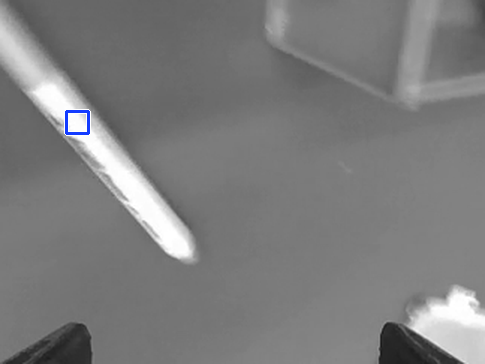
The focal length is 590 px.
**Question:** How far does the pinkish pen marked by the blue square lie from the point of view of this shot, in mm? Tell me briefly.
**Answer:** Estimated at 197 mm.

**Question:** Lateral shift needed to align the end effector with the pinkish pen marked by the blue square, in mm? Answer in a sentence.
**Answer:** That's 54 mm left.

